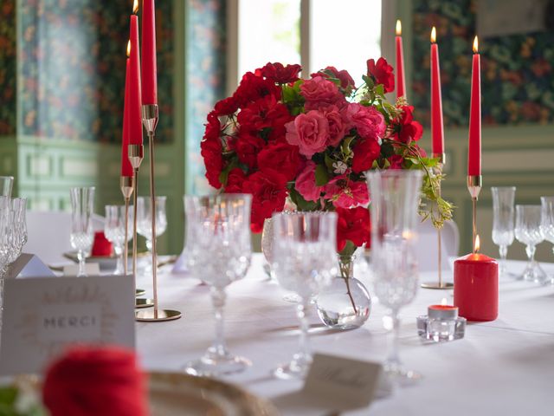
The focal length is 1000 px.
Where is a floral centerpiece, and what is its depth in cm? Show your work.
Location: (317, 145)
Edges: (206, 129), (436, 164)
Size in pixels = √((436 − 206)² + (164 − 129)²) = 233 px
Physical size ≈ 31.6 cm
Depth = focal length × physical size ÷ size in pixels = 1000 × 31.6 ÷ 233 = 135.6 cm
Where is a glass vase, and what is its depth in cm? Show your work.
Location: (344, 299)
Edges: (341, 328), (349, 256)
Size in pixels = √((349 − 341)² + (328 − 256)²) = 72 px
Physical size ≈ 9.8 cm
Depth = focal length × physical size ÷ size in pixels = 1000 × 9.8 ÷ 72 = 136.1 cm
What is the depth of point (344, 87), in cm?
139.3
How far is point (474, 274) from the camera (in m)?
1.404
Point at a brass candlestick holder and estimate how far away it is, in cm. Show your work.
Location: (151, 133)
Edges: (149, 104), (156, 321)
Size in pixels = √((156 − 149)² + (321 − 104)²) = 217 px
Physical size ≈ 30.3 cm
Depth = focal length × physical size ÷ size in pixels = 1000 × 30.3 ÷ 217 = 139.6 cm
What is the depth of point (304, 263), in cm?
111.6
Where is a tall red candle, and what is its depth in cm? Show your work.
Location: (474, 118)
Edges: (473, 175), (476, 36)
Size in pixels = √((476 − 473)² + (175 − 36)²) = 139 px
Physical size ≈ 20.6 cm
Depth = focal length × physical size ÷ size in pixels = 1000 × 20.6 ÷ 139 = 148.2 cm
